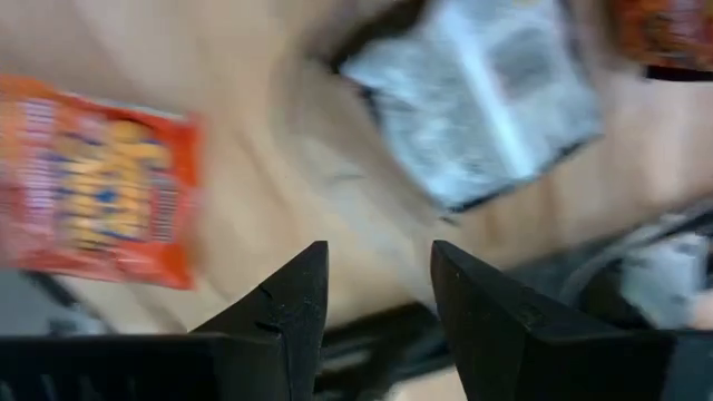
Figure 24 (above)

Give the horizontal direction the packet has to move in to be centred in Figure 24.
Right
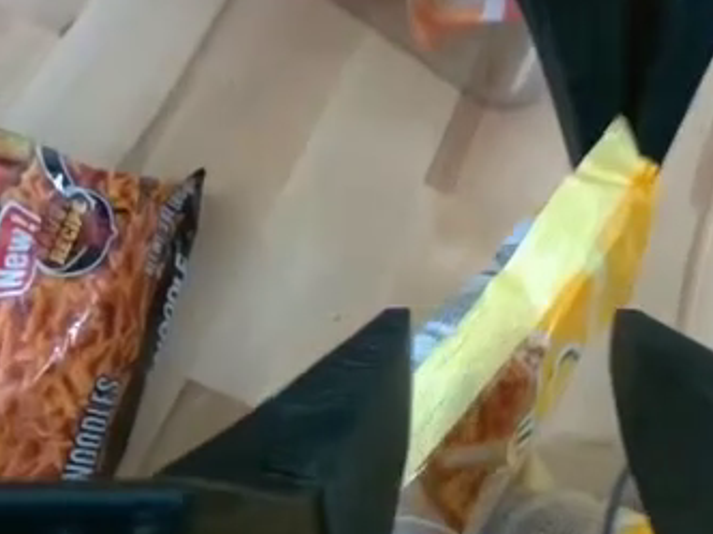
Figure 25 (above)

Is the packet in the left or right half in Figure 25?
Right
